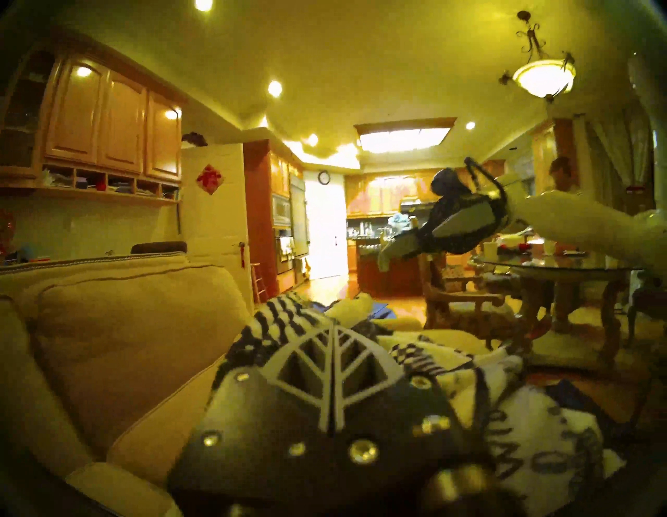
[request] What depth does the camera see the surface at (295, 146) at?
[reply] Roughly 169.4 inches from the viewpoint.
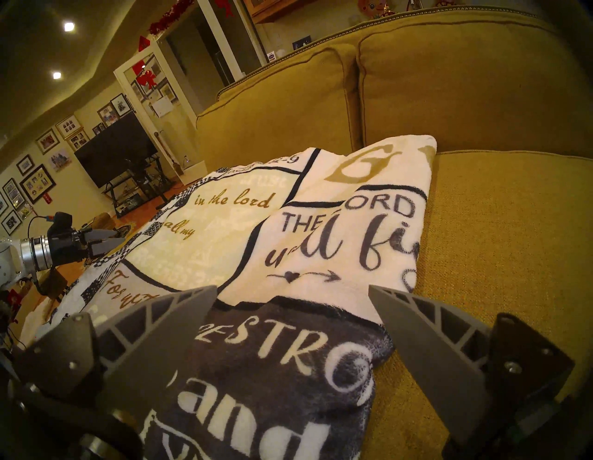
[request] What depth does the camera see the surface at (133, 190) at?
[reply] Roughly 163.2 inches from the viewpoint.
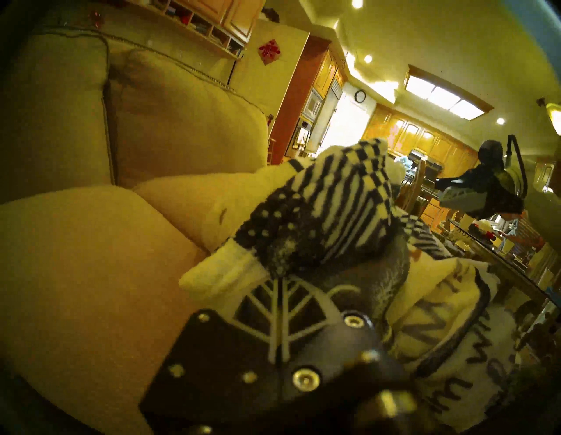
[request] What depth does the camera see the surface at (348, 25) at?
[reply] Roughly 106.3 inches from the viewpoint.
